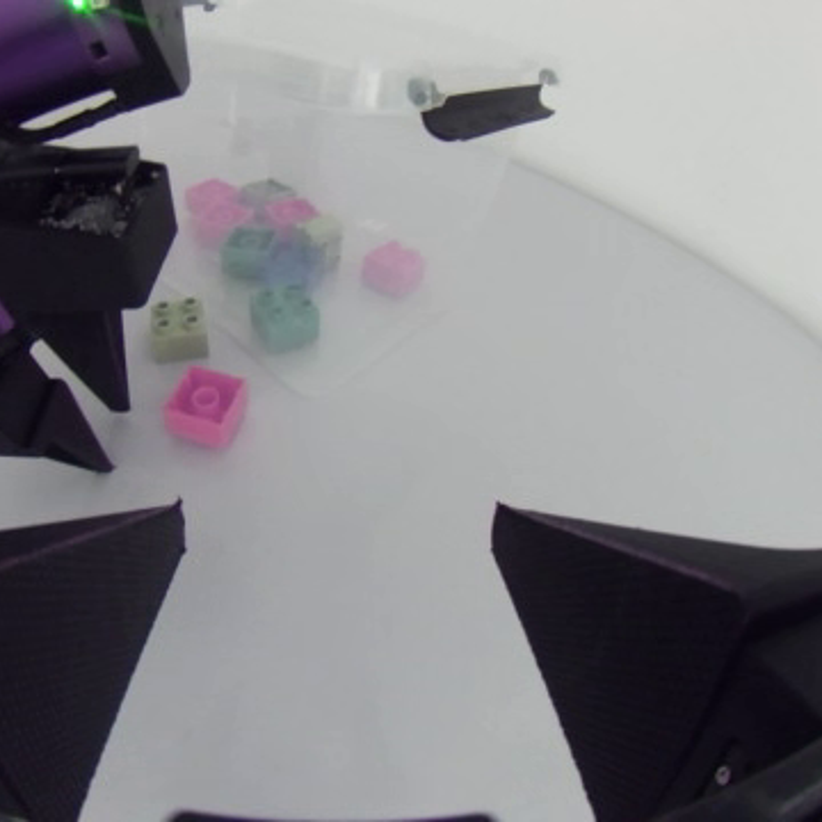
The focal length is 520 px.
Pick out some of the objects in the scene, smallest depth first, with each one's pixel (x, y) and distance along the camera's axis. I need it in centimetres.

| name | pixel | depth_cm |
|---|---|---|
| clear plastic container | [327, 99] | 13.4 |
| teal toy brick | [259, 195] | 20.3 |
| pink toy brick | [281, 215] | 20.5 |
| pink toy brick | [211, 192] | 22.1 |
| pink toy brick | [208, 407] | 23.9 |
| teal toy brick | [179, 332] | 27.6 |
| teal toy brick | [284, 318] | 28.5 |

